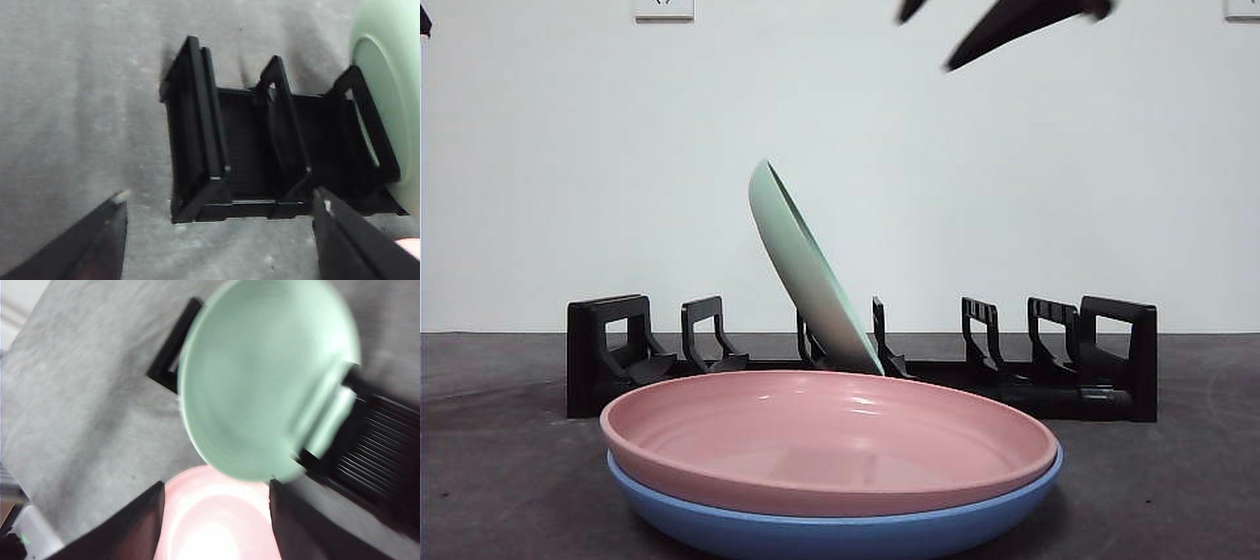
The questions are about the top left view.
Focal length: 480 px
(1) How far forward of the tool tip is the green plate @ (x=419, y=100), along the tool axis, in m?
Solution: 0.180
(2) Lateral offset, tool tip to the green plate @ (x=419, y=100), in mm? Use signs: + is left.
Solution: -125
